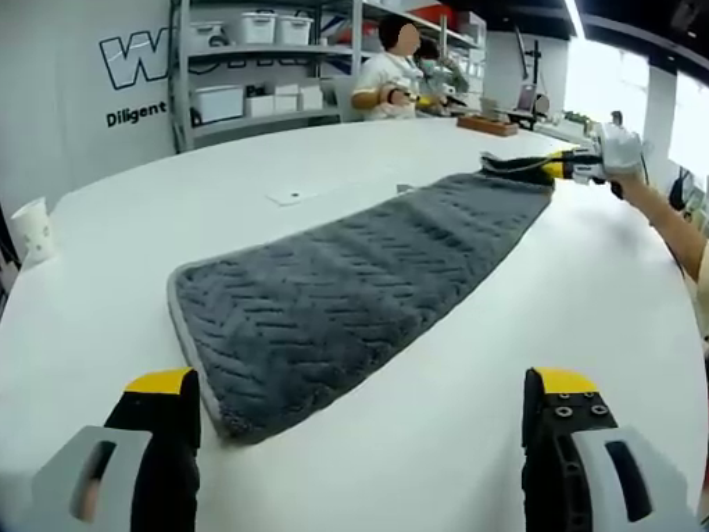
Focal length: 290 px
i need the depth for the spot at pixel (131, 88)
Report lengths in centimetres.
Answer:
146.3 cm.
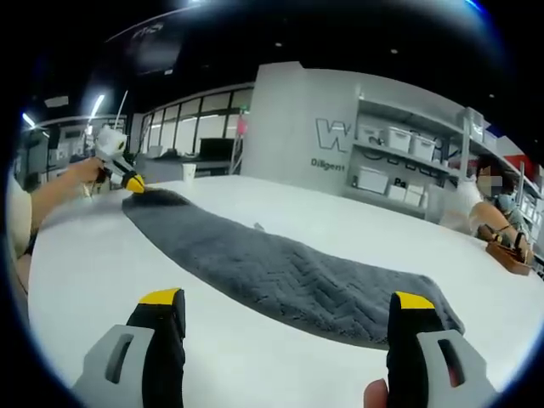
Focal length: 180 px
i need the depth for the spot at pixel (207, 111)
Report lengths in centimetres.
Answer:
364.0 cm.
